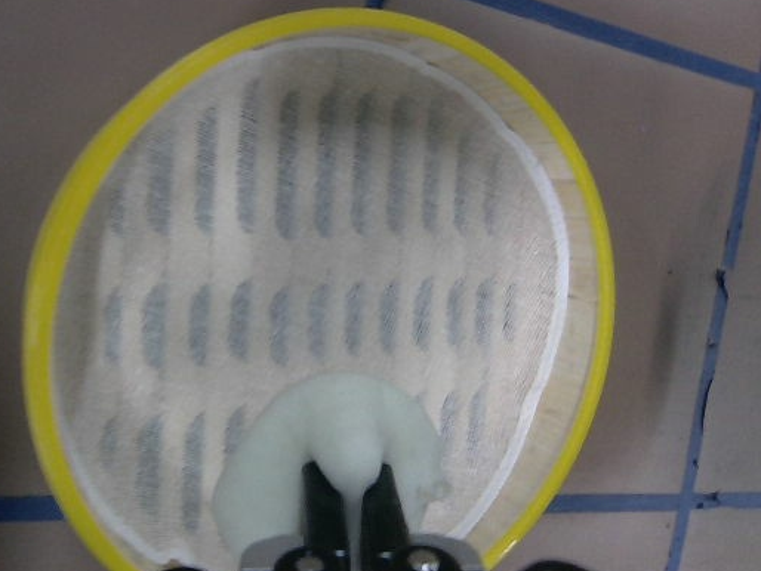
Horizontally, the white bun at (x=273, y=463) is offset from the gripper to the left.
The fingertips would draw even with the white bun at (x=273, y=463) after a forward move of 0.02 m.
